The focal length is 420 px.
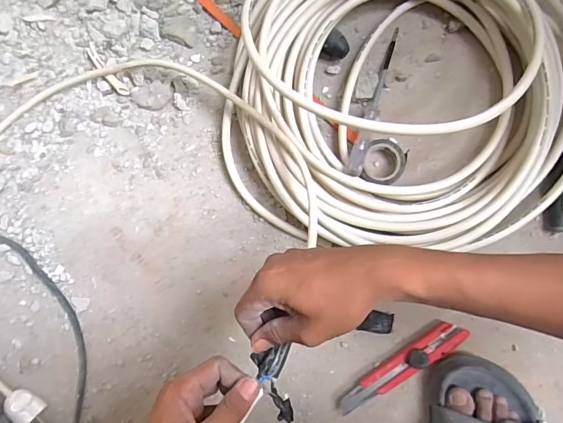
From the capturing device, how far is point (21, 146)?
55.6cm

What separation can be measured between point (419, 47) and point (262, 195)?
0.268m

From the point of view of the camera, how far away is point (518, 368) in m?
0.470

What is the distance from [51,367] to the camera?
53.1cm

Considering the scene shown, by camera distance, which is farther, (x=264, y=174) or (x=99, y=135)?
(x=99, y=135)

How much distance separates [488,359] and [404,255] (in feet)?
0.907

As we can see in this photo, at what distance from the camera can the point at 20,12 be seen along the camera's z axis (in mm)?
568

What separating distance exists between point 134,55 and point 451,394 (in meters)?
0.564

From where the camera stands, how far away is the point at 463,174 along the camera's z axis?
1.540 feet

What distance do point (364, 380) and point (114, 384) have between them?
30.5 centimetres

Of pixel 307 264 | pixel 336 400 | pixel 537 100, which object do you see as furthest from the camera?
pixel 336 400

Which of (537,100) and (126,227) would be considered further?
(126,227)

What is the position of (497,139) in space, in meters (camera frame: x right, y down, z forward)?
(0.243, -0.081, 0.470)

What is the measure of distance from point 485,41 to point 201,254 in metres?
0.424

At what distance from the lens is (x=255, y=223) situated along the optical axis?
20.37 inches

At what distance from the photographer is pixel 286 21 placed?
47.1 cm

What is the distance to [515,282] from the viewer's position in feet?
0.856

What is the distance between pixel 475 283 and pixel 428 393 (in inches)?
10.50

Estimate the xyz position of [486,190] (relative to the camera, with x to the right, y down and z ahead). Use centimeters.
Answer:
(22.2, -2.3, 45.2)

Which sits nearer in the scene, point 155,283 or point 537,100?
point 537,100

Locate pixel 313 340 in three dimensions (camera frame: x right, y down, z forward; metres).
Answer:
(0.024, 0.097, 0.315)

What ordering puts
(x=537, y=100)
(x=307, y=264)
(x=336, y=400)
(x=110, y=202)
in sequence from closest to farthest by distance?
(x=307, y=264), (x=537, y=100), (x=336, y=400), (x=110, y=202)

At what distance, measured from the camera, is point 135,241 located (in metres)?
0.531
